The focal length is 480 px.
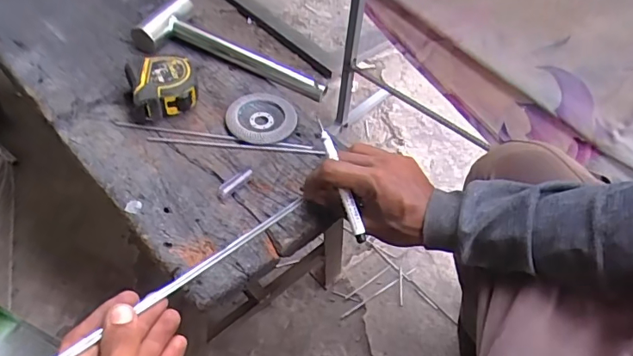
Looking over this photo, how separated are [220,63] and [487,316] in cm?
44.1

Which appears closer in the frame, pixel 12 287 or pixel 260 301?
pixel 260 301

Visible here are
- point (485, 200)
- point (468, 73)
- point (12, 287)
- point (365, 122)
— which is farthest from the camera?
point (365, 122)

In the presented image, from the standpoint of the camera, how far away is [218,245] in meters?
0.476

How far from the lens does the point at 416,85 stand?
49.05 inches

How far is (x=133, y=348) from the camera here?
32.0 centimetres

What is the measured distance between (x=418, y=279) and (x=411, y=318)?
7.5cm

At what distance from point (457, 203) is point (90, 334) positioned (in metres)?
0.318

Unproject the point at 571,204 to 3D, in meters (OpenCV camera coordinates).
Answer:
(0.208, 0.021, 0.393)

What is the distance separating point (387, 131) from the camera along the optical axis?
1134 mm

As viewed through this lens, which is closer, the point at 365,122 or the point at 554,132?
the point at 554,132

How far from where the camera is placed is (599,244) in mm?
371

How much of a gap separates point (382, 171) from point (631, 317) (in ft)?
0.775

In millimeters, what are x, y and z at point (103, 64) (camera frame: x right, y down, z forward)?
(-271, -144, 618)

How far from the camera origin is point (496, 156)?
1.642 feet

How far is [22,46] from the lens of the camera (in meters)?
0.622

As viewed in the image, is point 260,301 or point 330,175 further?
point 260,301

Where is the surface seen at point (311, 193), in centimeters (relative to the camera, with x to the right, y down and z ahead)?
(-0.5, 1.6, 47.3)

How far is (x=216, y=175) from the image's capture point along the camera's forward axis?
52.9cm

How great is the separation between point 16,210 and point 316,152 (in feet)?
2.258

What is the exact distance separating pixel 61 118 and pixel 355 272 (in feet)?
1.875

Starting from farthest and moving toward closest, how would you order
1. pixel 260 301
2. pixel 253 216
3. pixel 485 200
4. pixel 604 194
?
pixel 260 301
pixel 253 216
pixel 485 200
pixel 604 194

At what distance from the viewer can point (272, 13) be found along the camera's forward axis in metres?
1.303
